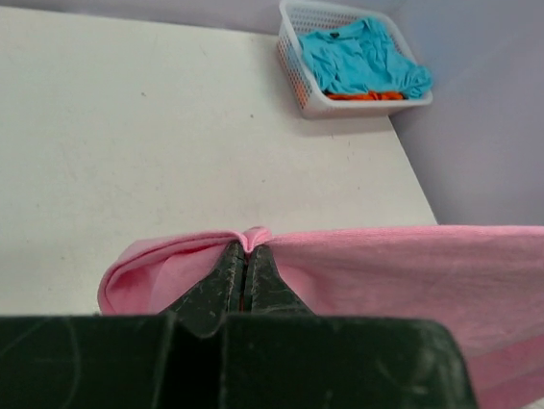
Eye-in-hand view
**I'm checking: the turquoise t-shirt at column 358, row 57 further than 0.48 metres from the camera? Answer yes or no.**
Yes

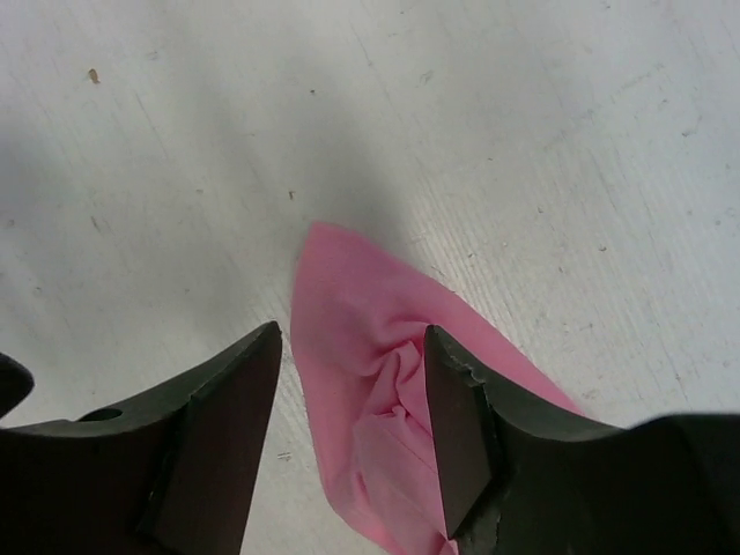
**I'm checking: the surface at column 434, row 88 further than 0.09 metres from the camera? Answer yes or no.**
Yes

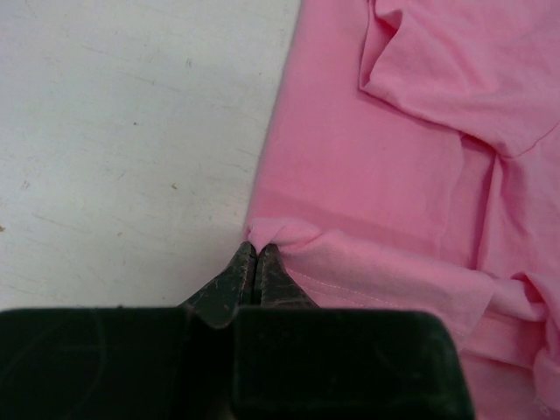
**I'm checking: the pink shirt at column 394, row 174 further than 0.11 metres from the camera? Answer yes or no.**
Yes

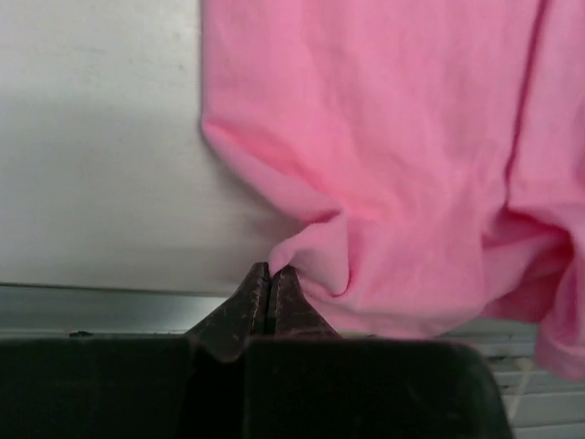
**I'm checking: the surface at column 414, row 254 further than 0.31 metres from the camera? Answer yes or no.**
No

